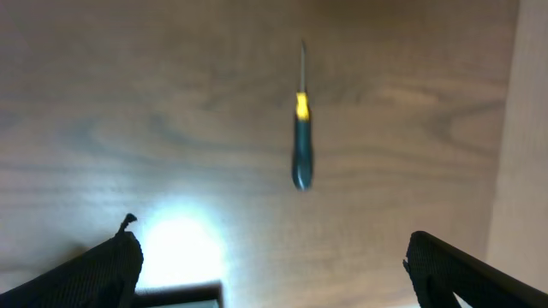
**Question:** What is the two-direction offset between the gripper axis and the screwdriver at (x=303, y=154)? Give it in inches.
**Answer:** 1.3 inches to the right; 2.0 inches down

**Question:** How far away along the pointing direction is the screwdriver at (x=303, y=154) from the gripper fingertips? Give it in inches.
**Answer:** ~7.5 inches

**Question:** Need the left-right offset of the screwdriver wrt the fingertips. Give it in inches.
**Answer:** 1.3 inches to the right

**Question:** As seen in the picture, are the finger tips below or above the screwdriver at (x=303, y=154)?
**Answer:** below

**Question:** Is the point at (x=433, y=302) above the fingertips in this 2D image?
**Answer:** no

